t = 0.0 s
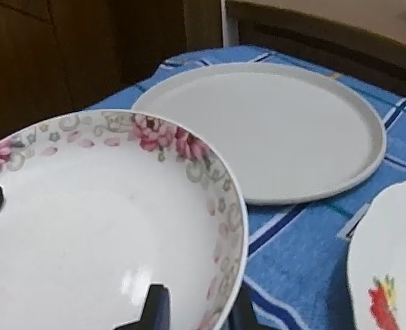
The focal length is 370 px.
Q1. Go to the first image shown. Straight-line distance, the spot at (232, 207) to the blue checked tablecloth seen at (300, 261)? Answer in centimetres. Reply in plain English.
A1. distance from the spot at (232, 207) to the blue checked tablecloth seen at (300, 261) is roughly 6.2 cm

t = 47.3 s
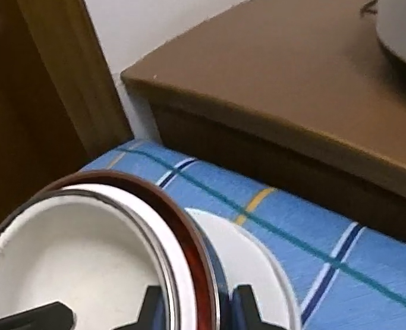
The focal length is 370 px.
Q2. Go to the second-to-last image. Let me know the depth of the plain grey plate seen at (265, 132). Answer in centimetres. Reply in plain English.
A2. Looking through the camera, the plain grey plate seen at (265, 132) is about 27.4 cm away.

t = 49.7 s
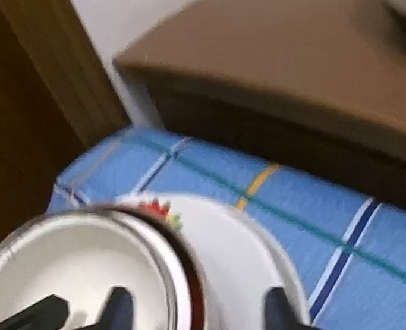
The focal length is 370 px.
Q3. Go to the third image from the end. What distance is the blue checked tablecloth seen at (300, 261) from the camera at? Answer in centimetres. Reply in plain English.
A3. The camera sees the blue checked tablecloth seen at (300, 261) at a depth of 17.5 cm.

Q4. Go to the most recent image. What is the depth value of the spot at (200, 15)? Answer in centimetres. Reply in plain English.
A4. The z-distance from the camera to the spot at (200, 15) is 40.1 cm.

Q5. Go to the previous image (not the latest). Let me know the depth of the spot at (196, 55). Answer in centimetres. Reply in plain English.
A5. The scene depth at the spot at (196, 55) is 40.2 cm.

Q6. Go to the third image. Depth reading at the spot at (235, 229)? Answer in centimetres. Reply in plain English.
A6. Along the camera's viewing axis, the spot at (235, 229) is 19.8 cm out.

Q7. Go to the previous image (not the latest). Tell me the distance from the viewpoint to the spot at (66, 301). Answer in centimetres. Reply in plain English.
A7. Judging by eye, the spot at (66, 301) is 15.9 cm from the camera.

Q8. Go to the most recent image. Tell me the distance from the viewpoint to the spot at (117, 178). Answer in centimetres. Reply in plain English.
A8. The distance between the camera and the spot at (117, 178) comes out to 30.4 cm.

